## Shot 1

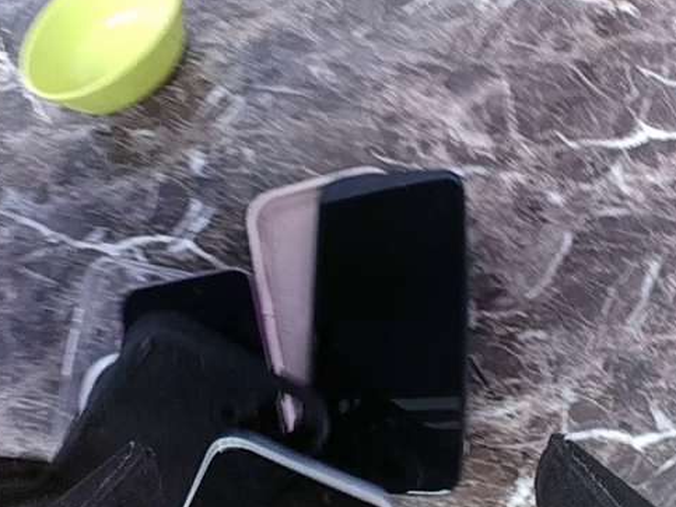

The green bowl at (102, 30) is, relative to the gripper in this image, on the left.
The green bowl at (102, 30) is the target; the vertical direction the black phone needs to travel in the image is up.
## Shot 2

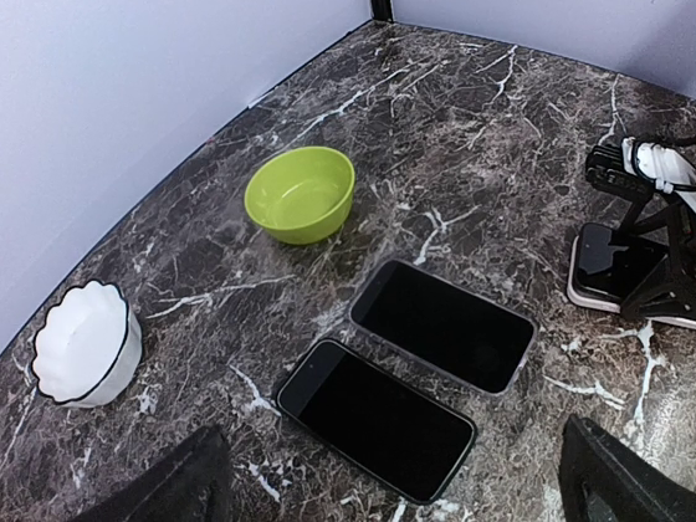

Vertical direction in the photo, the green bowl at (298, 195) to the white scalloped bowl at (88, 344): down.
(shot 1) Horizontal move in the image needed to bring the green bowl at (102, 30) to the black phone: right.
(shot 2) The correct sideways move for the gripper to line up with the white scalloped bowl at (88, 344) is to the left.
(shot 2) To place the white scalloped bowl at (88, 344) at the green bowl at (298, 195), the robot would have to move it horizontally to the right in the image.
